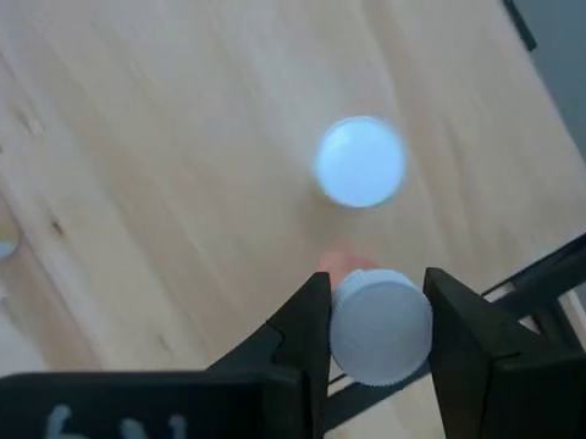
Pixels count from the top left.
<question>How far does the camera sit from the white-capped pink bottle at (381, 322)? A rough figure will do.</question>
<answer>~3 inches</answer>
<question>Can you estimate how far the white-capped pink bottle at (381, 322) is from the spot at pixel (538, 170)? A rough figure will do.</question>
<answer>~5 inches</answer>
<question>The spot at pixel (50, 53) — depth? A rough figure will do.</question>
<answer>~13 inches</answer>
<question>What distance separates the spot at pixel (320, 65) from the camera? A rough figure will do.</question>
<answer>~7 inches</answer>
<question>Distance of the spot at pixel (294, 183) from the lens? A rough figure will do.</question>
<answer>~7 inches</answer>
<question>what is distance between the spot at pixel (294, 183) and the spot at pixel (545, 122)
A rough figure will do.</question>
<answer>~5 inches</answer>
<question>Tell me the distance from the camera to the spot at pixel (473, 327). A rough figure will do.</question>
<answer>~3 inches</answer>
